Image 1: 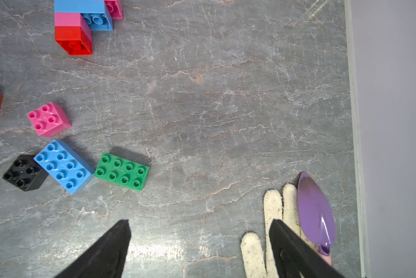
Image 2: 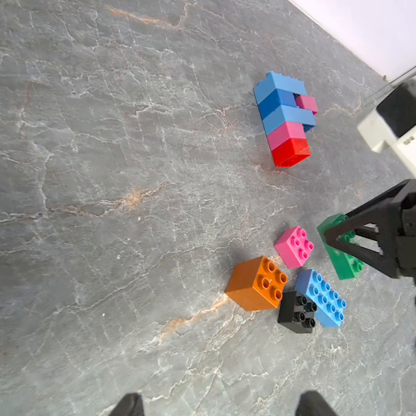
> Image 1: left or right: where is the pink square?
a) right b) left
b
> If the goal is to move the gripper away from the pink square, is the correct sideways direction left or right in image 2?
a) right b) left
b
